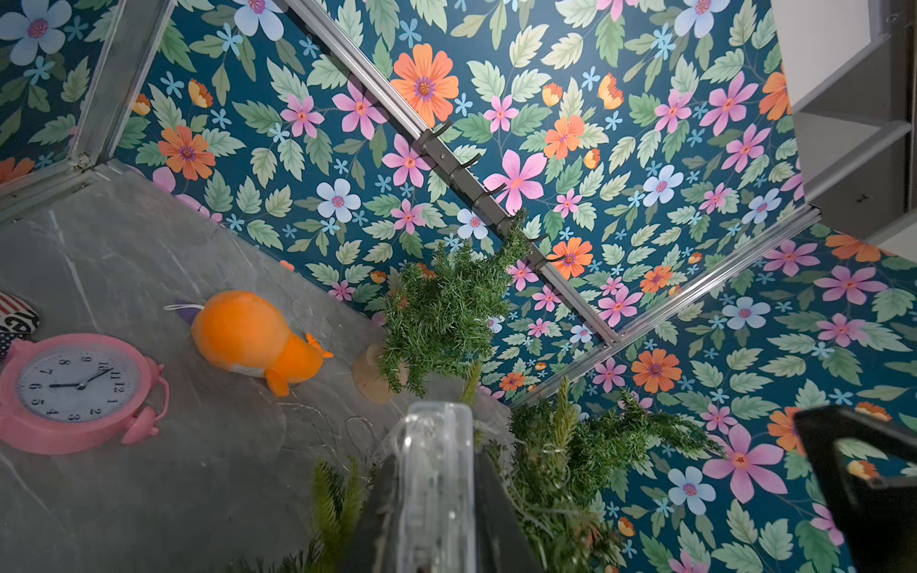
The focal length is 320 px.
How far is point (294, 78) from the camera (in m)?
0.532
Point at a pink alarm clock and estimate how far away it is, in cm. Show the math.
Pixel: (78, 383)
Opposite edges: (84, 334), (84, 449)
Span in the image = 449 − 334 = 115 px
Actual span ≈ 10.9 cm
Distance from the camera = focal length × actual span / span in the image = 320 × 10.9 / 115 = 30.3 cm
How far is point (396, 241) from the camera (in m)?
0.722
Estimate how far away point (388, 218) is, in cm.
69.1
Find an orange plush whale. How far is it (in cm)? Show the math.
Pixel: (246, 341)
Opposite edges: (205, 305), (301, 381)
Span in the image = √((301 − 205)² + (381 − 305)²) = 122 px
Actual span ≈ 17.0 cm
Distance from the camera = focal length × actual span / span in the image = 320 × 17.0 / 122 = 44.6 cm
